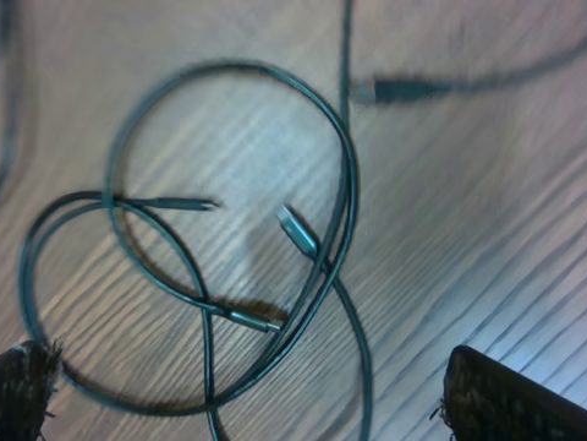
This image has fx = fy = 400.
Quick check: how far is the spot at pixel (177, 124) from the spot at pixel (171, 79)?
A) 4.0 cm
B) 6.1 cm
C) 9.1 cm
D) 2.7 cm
D
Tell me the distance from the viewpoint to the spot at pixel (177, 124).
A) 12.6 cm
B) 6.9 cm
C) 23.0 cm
C
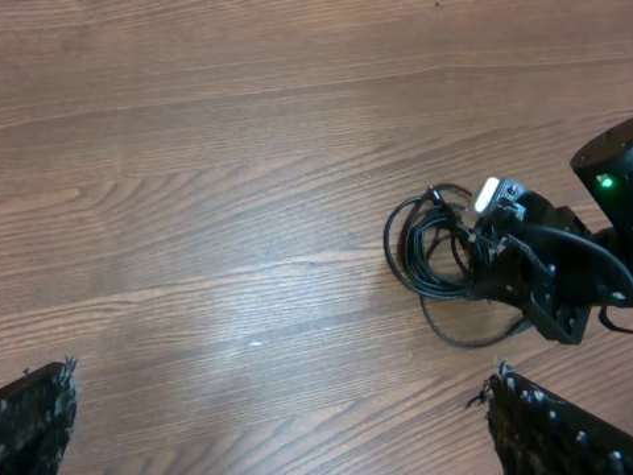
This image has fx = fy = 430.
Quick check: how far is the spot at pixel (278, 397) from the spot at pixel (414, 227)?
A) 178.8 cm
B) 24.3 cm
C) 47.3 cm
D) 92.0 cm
B
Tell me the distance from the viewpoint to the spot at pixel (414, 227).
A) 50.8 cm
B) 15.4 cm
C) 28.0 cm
A
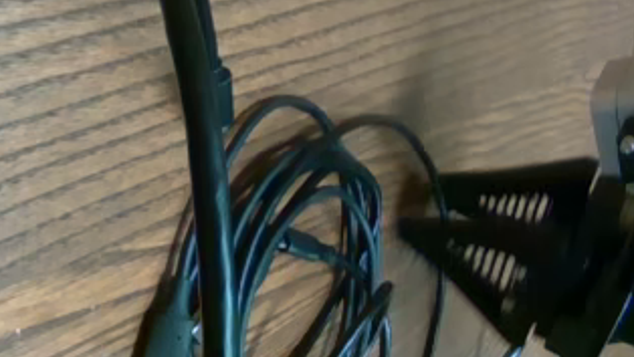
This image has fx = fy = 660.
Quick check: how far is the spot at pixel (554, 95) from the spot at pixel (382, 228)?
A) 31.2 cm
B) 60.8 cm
A
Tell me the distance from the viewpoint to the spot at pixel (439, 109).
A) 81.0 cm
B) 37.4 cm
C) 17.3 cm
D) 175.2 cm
B
